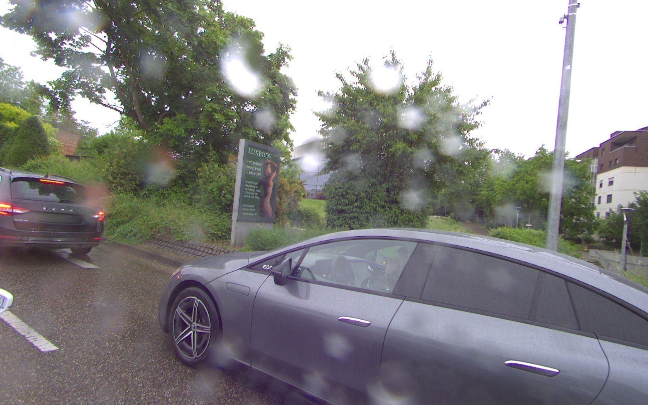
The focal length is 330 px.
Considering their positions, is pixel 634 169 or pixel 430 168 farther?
pixel 634 169

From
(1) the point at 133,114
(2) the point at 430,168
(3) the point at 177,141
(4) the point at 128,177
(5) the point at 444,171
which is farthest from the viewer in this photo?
(1) the point at 133,114

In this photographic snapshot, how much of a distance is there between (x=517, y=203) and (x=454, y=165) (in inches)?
1541

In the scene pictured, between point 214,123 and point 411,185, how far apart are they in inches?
243

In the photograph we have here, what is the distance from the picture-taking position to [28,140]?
822 inches

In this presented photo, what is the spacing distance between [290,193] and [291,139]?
55.2 ft

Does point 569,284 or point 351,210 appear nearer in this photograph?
point 569,284

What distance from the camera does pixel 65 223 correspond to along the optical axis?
5748 mm

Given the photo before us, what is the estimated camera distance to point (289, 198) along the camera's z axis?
10.4 m

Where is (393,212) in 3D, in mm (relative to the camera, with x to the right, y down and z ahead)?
(1478, 26, 7220)

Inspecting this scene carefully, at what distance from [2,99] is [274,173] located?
162 feet

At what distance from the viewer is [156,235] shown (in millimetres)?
8727

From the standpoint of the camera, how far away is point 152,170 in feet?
36.0

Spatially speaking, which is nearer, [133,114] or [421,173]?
[421,173]

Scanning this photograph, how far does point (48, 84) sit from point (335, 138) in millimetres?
13295

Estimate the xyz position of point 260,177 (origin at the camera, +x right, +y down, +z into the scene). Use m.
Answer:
(-1.69, -0.86, 8.67)

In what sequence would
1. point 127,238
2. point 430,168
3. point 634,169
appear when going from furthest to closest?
point 634,169 → point 127,238 → point 430,168

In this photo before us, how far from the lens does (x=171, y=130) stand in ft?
33.5

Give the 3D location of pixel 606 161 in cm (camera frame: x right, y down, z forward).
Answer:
(4766, -820, 5639)

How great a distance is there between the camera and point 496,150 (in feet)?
23.4

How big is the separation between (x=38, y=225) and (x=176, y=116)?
6609 mm

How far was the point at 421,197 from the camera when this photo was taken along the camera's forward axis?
7.93 meters

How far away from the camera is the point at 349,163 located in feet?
25.4
